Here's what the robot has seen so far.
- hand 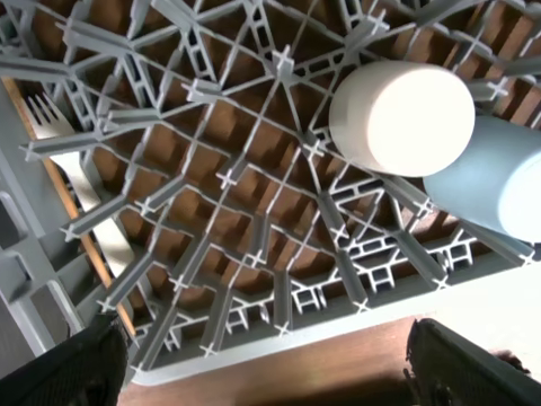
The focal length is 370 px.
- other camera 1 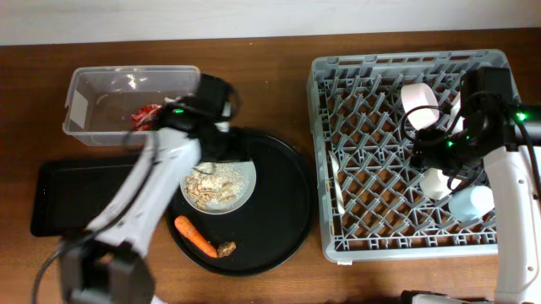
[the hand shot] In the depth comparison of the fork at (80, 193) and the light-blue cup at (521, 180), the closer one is the light-blue cup.
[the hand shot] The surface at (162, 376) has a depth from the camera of 32.8 cm.
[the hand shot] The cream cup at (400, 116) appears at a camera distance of 19.0 cm.
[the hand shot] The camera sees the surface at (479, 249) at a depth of 31.0 cm.
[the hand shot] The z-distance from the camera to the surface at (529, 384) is 6.1 cm.
